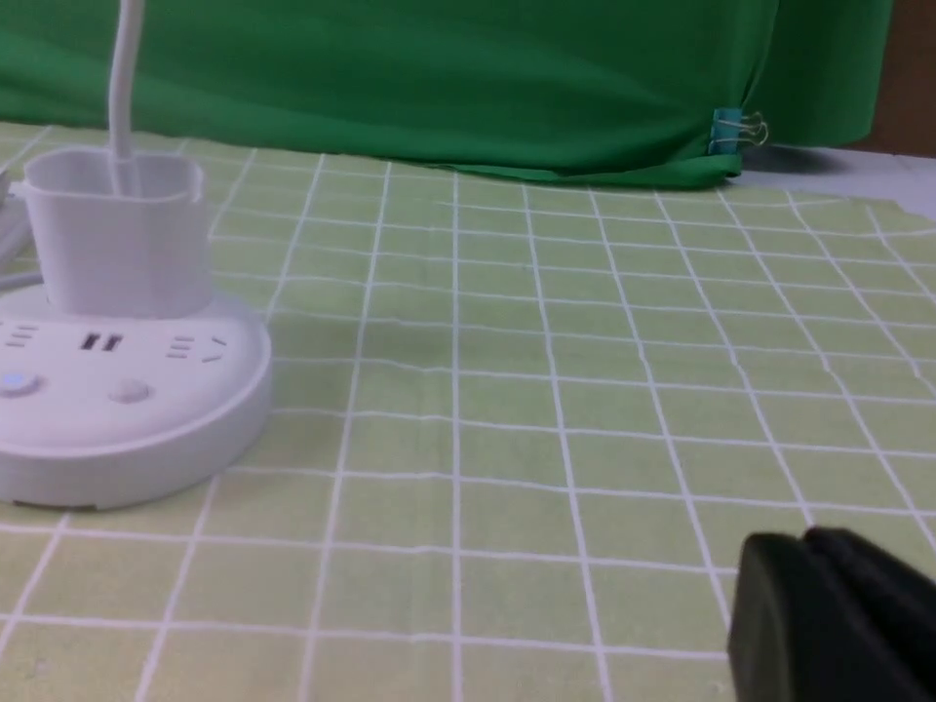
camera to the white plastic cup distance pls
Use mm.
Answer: Roughly 368 millimetres from the viewpoint.
